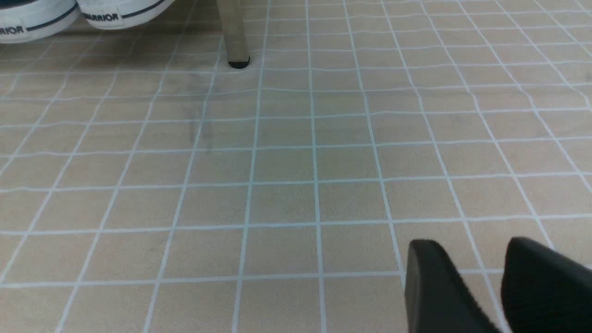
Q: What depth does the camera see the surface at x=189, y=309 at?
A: 24.2 centimeters
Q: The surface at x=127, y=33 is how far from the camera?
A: 47.7 centimeters
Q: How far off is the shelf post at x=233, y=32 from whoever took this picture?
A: 39.8 centimeters
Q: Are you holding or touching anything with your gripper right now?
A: No, nothing can be seen between or against the gripper's fingers.
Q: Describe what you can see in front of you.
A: Most of the view is a beige tiled surface with pale grout lines. At the top left there are two rounded white objects with dark lettering, next to an upright post with a dark foot. Two dark gripper fingers show at the bottom right.
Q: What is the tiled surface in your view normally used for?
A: It looks like a floor, which is normally used for walking and standing things on.
